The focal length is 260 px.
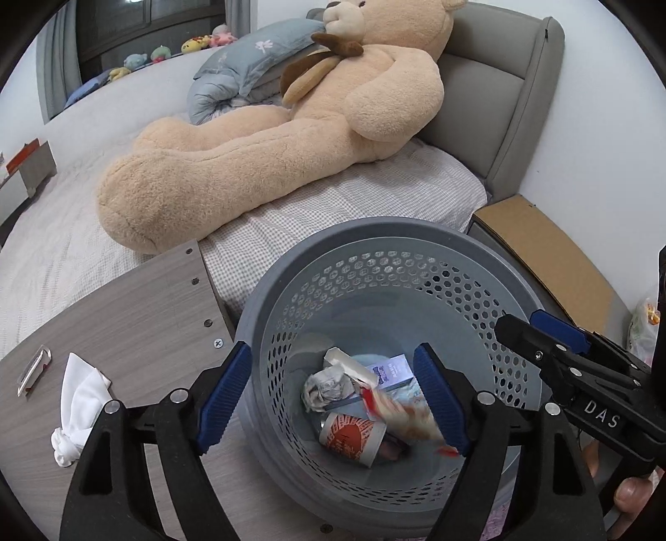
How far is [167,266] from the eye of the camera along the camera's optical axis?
22.7cm

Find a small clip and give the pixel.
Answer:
(33,371)

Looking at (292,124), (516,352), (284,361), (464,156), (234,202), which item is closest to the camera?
(516,352)

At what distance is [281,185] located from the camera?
0.43 meters

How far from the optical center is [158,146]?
0.41 metres

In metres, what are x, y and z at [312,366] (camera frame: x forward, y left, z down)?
(0.336, 0.029, 0.120)

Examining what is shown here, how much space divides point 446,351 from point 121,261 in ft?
1.84

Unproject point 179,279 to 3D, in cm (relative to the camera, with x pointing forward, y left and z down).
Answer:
(21.8, 15.1, 0.1)

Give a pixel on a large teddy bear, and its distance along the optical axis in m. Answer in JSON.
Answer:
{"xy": [271, 137], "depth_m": 0.411}

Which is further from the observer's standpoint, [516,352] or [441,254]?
[441,254]

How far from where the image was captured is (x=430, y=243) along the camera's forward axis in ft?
0.81

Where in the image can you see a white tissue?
[79,408]

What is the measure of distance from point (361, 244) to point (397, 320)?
0.14 metres

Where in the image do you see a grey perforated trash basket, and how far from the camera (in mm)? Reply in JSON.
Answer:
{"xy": [375, 237], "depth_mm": 244}

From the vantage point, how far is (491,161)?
59.7 centimetres

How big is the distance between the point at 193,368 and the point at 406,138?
0.51 m

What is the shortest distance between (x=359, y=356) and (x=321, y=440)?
0.14m

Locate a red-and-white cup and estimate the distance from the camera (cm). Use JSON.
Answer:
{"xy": [352, 437], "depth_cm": 28.2}

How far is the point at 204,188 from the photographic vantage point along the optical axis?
0.33 meters

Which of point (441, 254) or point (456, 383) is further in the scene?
point (441, 254)

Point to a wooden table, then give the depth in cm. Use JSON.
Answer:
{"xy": [125, 316], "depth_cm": 18.5}

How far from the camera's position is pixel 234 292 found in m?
0.35

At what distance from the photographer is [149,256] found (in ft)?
1.20
